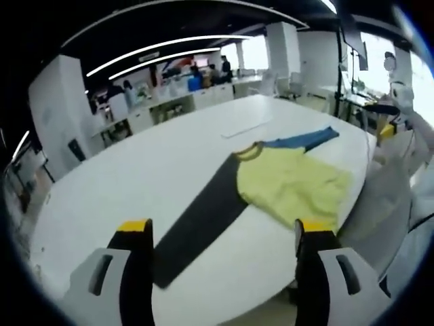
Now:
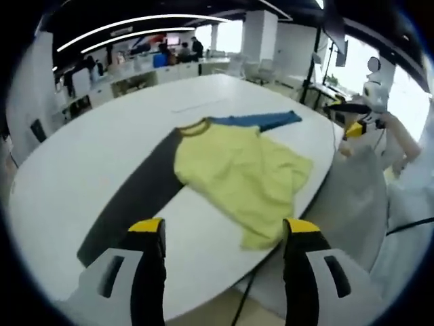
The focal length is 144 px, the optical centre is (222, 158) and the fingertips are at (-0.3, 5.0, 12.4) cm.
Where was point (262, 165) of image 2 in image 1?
[310, 182]
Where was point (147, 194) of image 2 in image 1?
[215, 214]
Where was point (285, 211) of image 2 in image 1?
[331, 220]
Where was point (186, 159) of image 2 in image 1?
[247, 181]
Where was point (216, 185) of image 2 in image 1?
[276, 202]
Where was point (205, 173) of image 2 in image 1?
[266, 193]
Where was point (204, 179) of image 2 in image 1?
[266, 198]
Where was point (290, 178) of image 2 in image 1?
[334, 191]
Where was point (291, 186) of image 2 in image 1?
[335, 198]
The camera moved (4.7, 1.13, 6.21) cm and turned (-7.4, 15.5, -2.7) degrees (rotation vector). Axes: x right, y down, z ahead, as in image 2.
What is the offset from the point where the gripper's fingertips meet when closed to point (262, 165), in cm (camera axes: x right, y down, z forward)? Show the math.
Match in image 1: (310, 182)
Lens distortion: too large to triangulate
Depth by eye ≈ 35.6 cm
Right of the camera ≈ 10.0 cm
Down from the camera ≈ 1.6 cm
Offset = (right, down, depth) - fingertips = (10.0, 1.6, 35.6) - (-0.3, 5.0, 12.4) = (10.3, -3.4, 23.2) cm
Between the fingers? no
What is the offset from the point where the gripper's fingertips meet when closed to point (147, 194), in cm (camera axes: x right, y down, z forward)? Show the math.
Match in image 1: (215, 214)
Lens distortion: too large to triangulate
Depth by eye ≈ 27.5 cm
Right of the camera ≈ -16.2 cm
Down from the camera ≈ 7.7 cm
Offset = (right, down, depth) - fingertips = (-16.2, 7.7, 27.5) - (-0.3, 5.0, 12.4) = (-15.9, 2.7, 15.1) cm
Between the fingers? no
